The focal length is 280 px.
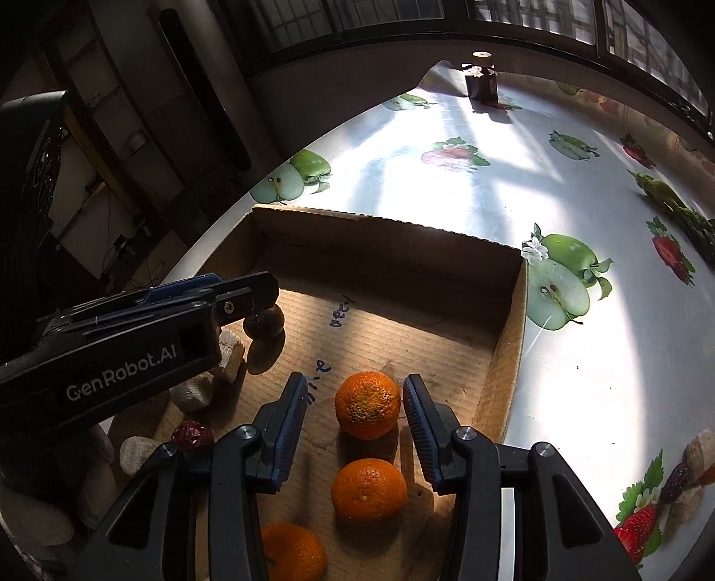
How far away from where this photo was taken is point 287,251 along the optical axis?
0.211 metres

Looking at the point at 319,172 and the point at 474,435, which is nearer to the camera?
the point at 474,435

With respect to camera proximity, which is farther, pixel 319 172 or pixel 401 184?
pixel 319 172

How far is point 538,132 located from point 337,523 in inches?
18.22

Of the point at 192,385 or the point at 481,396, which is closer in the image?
the point at 481,396

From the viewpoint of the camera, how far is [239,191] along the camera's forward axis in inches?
62.46

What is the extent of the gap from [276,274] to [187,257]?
0.097 meters

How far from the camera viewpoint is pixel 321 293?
0.183 metres

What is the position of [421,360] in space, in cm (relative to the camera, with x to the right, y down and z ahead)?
(3.7, 2.8, 14.4)

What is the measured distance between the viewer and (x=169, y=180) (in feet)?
4.366

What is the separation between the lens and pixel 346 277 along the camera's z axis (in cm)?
18.3

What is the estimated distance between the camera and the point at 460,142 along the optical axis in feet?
0.862

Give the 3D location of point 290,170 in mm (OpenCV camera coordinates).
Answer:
(-67, -147, 258)

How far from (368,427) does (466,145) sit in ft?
1.009

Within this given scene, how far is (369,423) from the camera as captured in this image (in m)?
0.112

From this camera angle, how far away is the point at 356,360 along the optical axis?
15.2cm

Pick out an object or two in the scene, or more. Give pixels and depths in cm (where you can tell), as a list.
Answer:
- shallow cardboard box (505, 358): 11.2 cm
- small dark bottle (481, 83)
- tangerine (368, 405): 11.3 cm
- dark round fruit (265, 323): 16.1 cm

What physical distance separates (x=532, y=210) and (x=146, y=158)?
1.917 m
